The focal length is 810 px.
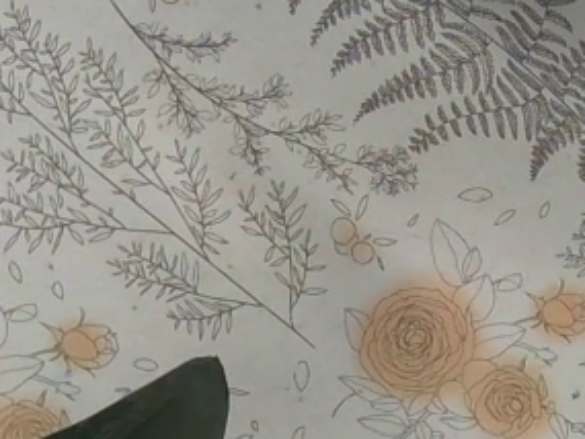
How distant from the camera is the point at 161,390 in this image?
12.6cm

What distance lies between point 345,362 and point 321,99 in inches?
3.72

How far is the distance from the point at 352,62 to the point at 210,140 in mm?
57

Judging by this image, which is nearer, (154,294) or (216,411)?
(216,411)

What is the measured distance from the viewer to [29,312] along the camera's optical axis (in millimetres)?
299

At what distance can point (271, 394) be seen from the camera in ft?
0.96

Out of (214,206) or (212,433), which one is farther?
(214,206)

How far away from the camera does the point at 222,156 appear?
0.29 m

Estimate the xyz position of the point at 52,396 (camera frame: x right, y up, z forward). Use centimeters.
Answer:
(-8.3, -6.3, 29.8)

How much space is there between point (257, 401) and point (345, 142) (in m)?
0.10

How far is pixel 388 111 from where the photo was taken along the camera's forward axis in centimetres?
29.0

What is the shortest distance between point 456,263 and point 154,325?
0.360 feet

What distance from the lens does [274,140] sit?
293mm

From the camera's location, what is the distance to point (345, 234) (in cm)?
29.2

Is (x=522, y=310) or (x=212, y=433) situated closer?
(x=212, y=433)

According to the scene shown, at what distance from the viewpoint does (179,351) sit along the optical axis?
0.30m

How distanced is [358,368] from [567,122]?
0.12 metres

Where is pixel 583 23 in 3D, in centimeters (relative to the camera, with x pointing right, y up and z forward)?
(10.6, 7.2, 28.6)

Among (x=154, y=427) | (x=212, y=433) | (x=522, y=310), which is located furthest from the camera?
(x=522, y=310)

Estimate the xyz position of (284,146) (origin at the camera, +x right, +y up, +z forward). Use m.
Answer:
(-0.002, 0.025, 0.293)

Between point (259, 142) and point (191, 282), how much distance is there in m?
0.06

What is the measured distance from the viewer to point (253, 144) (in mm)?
293

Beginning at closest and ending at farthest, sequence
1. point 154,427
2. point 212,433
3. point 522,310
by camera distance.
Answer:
point 154,427
point 212,433
point 522,310
